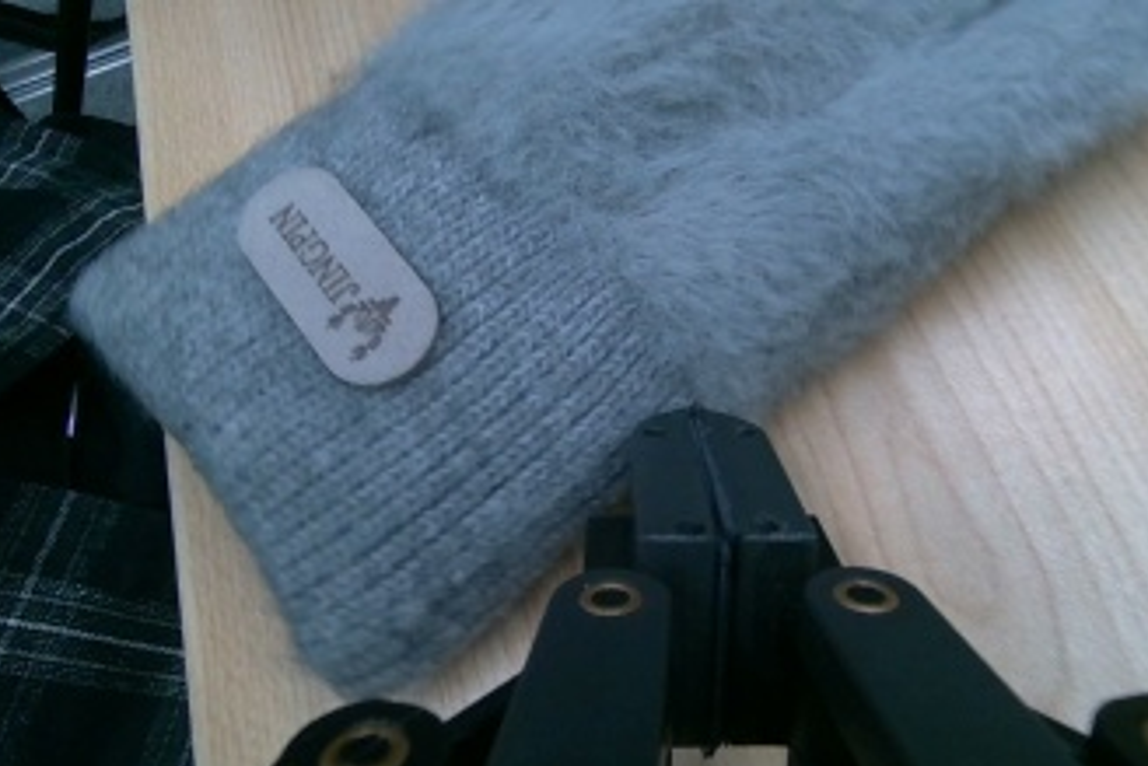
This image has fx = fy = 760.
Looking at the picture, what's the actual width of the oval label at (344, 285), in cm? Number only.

2.0

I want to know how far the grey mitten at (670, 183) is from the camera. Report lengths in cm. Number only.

13.1

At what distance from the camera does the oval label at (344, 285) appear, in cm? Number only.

12.7

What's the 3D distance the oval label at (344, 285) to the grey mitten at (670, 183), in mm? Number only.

58

